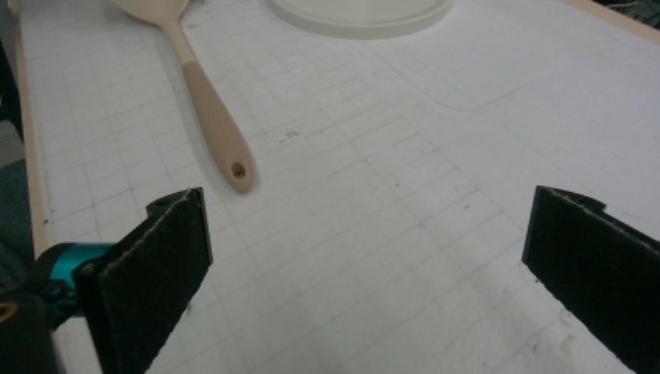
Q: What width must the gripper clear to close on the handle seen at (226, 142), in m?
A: 0.023 metres
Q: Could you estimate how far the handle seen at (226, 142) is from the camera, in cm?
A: 21.9 centimetres
